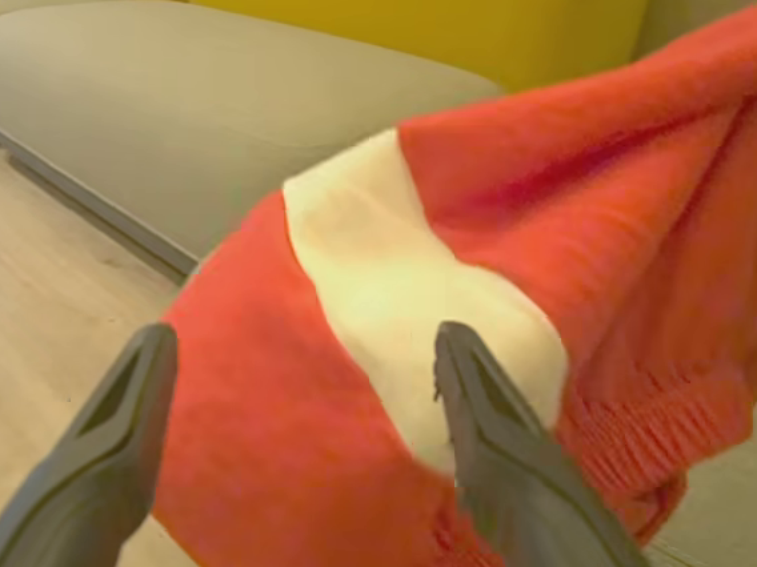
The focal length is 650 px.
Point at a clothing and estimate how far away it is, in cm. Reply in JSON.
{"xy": [605, 206], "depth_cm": 13.3}
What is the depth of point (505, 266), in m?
0.138
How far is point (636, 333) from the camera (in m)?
0.143
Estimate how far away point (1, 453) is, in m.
0.818
